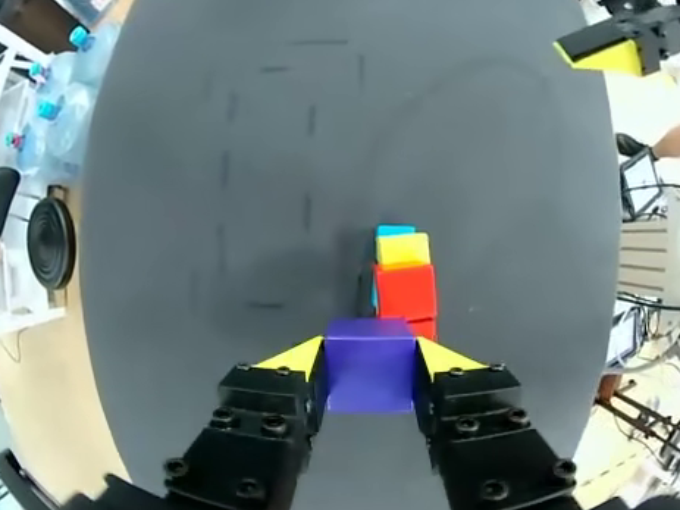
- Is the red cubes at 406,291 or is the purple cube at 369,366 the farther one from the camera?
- The red cubes.
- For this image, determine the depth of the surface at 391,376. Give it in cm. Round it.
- 10 centimetres.
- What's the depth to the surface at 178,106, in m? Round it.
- 0.27 metres.
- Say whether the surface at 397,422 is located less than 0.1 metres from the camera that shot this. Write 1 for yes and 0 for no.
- 0
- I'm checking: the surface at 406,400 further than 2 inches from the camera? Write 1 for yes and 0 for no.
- 1
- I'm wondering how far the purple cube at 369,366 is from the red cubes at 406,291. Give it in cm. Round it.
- 7 centimetres.
